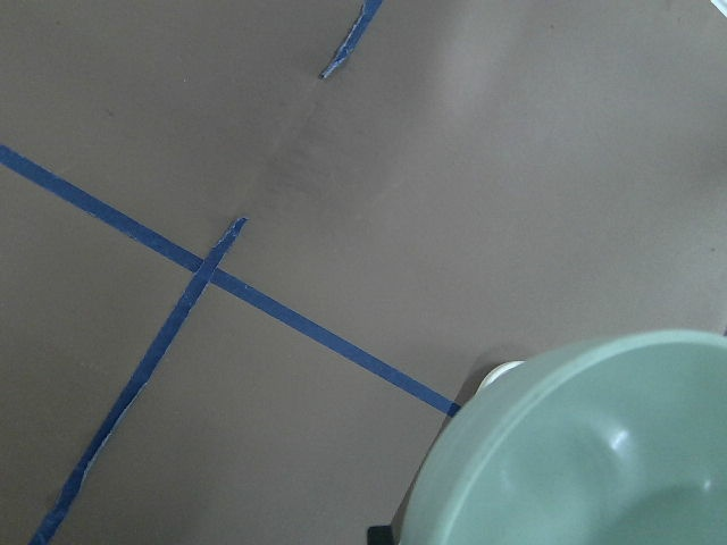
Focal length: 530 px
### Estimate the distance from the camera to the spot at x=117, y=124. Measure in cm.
31.7

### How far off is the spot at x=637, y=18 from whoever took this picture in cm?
42.4

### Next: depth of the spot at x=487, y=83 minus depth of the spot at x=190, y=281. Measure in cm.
5.6

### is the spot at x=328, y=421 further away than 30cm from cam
yep

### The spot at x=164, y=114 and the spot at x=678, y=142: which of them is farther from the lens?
spot at x=678, y=142

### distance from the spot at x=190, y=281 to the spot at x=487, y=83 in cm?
25.2

